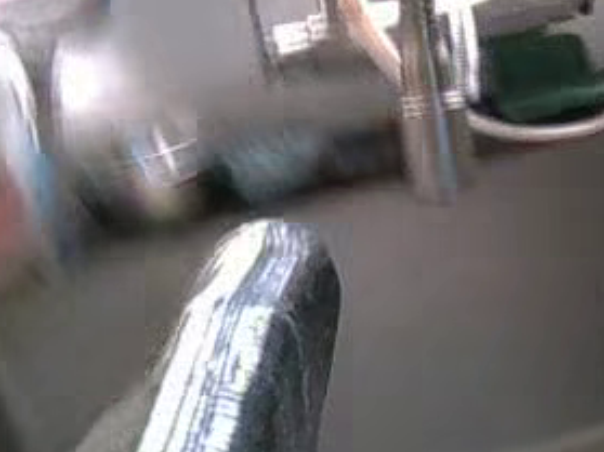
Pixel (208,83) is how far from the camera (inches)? 19.6
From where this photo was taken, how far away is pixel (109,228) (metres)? 0.472
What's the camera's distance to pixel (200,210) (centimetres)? 47.4
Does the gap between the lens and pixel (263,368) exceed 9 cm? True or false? False
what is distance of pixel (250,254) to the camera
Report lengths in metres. 0.087
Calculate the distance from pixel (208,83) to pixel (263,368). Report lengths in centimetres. 44.3
